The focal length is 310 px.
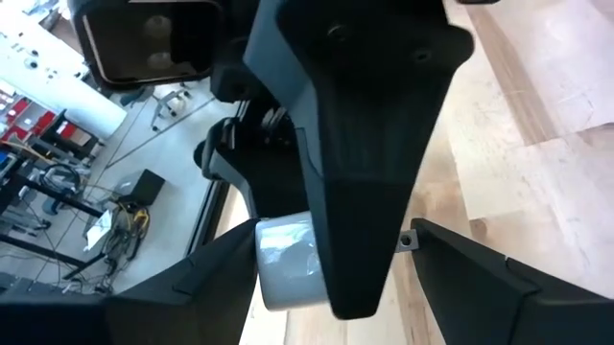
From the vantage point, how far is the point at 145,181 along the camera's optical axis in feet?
9.45

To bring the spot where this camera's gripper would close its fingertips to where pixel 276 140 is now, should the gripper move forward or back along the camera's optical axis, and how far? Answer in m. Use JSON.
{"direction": "forward", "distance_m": 0.045}

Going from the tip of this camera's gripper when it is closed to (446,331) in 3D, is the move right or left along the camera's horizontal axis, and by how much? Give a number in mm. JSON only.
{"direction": "right", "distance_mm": 27}

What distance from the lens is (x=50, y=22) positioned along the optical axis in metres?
4.95

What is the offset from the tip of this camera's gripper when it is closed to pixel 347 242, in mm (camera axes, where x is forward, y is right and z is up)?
(-33, -1, 2)

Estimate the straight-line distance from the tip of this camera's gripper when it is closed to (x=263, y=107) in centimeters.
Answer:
7.0

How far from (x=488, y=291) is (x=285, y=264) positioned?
0.169ft

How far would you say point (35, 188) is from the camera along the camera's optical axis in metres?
2.60

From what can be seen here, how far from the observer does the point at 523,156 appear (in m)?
0.20

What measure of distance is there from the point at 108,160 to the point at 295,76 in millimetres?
5611

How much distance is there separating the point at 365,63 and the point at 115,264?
10.294 feet

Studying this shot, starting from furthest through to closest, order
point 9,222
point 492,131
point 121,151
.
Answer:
1. point 121,151
2. point 9,222
3. point 492,131

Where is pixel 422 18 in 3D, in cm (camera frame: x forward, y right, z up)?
(7.4, 2.7, 3.7)

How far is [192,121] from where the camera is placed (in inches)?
138.75

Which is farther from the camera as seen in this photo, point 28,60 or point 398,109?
point 28,60

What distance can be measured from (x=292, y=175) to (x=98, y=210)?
363.9 centimetres

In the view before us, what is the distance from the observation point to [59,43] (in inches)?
198.33

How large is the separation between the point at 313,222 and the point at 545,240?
157 millimetres

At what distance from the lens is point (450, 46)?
8.0 cm

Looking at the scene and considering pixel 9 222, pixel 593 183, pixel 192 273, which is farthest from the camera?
pixel 9 222

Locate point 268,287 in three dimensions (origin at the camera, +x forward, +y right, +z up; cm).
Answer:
(9.0, -1.2, -3.3)

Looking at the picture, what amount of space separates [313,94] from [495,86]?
0.23 m

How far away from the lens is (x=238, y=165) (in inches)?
5.55

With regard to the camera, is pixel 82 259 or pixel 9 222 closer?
pixel 82 259

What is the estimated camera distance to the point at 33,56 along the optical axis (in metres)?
4.84

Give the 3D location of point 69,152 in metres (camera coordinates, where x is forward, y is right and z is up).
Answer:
(5.098, -3.980, 0.373)

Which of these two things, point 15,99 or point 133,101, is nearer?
point 133,101
